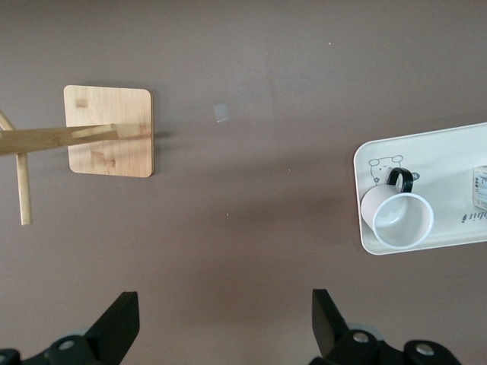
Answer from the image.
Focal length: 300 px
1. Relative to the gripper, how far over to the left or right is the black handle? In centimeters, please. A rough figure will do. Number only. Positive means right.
+27
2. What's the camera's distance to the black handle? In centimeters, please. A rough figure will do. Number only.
48
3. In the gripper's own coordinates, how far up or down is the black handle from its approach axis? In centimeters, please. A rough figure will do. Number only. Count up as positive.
+3
